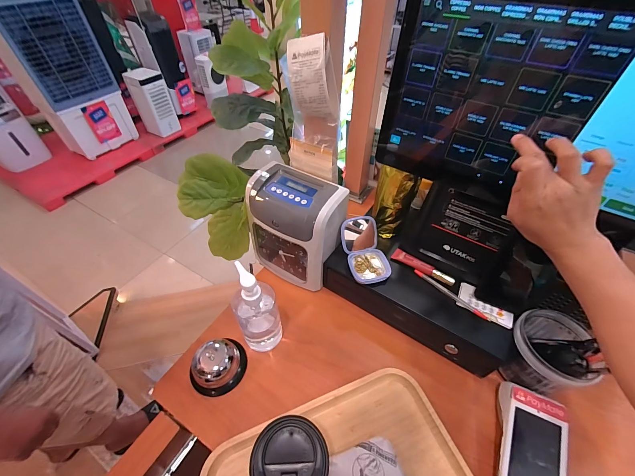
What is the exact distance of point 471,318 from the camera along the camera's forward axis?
47.9 centimetres

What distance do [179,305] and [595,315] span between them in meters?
1.747

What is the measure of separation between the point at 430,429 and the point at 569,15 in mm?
541

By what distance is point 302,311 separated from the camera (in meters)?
0.571

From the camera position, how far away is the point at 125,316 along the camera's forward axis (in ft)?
4.994

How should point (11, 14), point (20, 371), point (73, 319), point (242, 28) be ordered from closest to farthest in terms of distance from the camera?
point (20, 371), point (242, 28), point (73, 319), point (11, 14)

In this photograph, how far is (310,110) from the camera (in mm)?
452

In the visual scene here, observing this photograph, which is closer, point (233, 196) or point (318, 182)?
point (318, 182)

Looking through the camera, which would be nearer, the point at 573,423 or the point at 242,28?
the point at 573,423

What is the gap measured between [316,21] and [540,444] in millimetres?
674

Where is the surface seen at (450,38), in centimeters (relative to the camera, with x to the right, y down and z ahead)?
(15.8, -23.7, 33.1)

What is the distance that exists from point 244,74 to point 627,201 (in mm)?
739

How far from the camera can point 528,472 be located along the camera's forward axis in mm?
383

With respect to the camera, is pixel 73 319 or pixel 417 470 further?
pixel 73 319

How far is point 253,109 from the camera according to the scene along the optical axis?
2.512 feet

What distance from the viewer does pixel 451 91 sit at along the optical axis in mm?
361

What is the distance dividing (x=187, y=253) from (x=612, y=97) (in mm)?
1955

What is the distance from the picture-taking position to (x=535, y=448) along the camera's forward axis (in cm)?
39.4

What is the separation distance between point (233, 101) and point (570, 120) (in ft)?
2.444

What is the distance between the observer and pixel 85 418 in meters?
0.706

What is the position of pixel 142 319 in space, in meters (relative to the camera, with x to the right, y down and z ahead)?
(-0.963, 0.449, 1.533)

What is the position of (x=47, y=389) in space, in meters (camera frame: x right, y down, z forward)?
(-0.600, 0.337, 0.618)

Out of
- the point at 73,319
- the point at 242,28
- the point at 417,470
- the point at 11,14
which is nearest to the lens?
the point at 417,470
